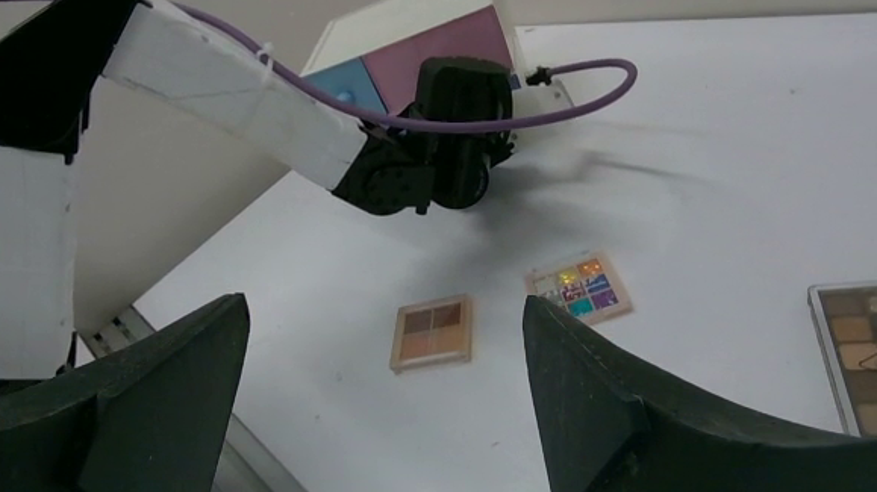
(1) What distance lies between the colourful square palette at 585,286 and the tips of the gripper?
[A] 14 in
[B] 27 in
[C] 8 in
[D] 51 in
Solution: [A]
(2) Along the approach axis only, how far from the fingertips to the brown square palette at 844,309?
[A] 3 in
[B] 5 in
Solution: [B]
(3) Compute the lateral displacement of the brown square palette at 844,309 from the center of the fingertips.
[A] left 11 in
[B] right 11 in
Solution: [B]
